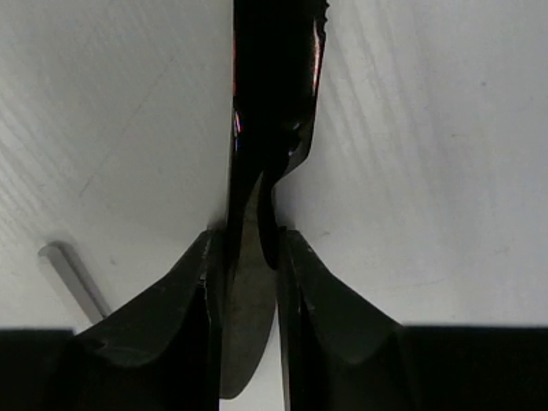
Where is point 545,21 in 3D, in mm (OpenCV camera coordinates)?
(59, -40, 116)

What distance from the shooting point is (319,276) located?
0.348ft

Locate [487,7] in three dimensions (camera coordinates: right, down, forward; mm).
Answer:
(45, -42, 113)

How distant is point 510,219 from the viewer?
15.4 centimetres

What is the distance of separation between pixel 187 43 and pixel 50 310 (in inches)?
3.90

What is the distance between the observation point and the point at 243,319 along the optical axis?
0.160m

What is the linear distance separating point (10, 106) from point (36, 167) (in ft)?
0.058

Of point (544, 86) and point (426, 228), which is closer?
point (544, 86)

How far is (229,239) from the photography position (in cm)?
14.6

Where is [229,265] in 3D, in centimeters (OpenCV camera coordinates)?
(-1.2, 1.6, 15.0)

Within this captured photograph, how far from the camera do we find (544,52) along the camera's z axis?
0.396ft

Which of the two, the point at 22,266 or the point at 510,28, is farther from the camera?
the point at 22,266

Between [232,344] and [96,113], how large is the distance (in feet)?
0.264

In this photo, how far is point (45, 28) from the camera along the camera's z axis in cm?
10.9

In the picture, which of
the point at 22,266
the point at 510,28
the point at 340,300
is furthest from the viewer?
the point at 22,266

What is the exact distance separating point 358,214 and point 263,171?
3.2 centimetres

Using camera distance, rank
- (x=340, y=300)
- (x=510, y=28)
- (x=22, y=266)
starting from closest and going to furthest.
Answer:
1. (x=340, y=300)
2. (x=510, y=28)
3. (x=22, y=266)

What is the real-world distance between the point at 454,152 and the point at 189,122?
66mm

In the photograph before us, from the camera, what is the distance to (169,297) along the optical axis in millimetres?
94

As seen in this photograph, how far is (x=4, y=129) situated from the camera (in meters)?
0.124

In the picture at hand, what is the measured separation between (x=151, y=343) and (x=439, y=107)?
89mm

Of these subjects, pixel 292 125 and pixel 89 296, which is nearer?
pixel 292 125

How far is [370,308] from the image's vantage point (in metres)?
0.091
